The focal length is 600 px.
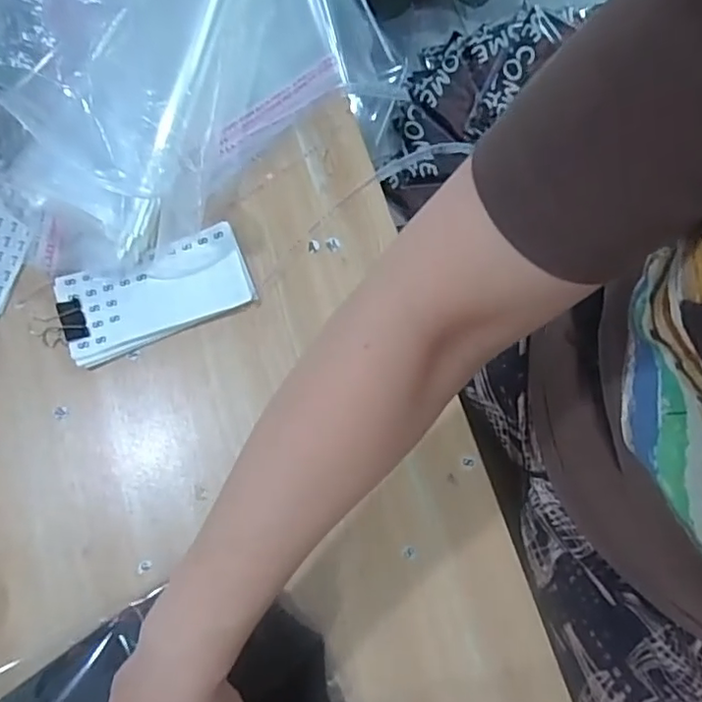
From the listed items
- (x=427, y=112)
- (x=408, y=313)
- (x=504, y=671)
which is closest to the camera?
(x=408, y=313)

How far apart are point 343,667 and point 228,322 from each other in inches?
10.01

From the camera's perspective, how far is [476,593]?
41.1cm

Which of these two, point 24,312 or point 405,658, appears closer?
point 405,658

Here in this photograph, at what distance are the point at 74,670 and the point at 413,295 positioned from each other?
1.161 feet

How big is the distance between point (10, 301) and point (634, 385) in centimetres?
44.4

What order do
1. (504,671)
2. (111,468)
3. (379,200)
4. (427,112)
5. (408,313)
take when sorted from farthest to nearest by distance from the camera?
(427,112)
(379,200)
(111,468)
(504,671)
(408,313)

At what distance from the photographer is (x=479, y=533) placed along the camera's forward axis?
0.419m

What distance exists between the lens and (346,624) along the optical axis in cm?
40.7

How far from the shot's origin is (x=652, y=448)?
29.4cm

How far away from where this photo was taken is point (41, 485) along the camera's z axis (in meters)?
0.437

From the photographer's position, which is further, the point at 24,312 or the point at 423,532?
the point at 24,312

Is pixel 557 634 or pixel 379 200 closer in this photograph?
pixel 557 634

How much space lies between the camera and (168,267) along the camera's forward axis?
18.33 inches

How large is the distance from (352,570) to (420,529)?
5.4 centimetres

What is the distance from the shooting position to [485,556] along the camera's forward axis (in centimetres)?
41.6

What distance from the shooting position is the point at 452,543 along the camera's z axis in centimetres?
41.8

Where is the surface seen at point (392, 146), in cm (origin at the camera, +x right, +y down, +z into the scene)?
(9.2, -45.2, 133.2)

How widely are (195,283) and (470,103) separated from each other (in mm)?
1031

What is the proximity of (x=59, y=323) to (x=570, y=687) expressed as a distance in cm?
44.1

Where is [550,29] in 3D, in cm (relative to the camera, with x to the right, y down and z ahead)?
(41.6, -67.3, 126.3)

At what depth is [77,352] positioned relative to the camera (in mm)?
449

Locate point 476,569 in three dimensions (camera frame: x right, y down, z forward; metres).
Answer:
(0.086, 0.150, 0.414)
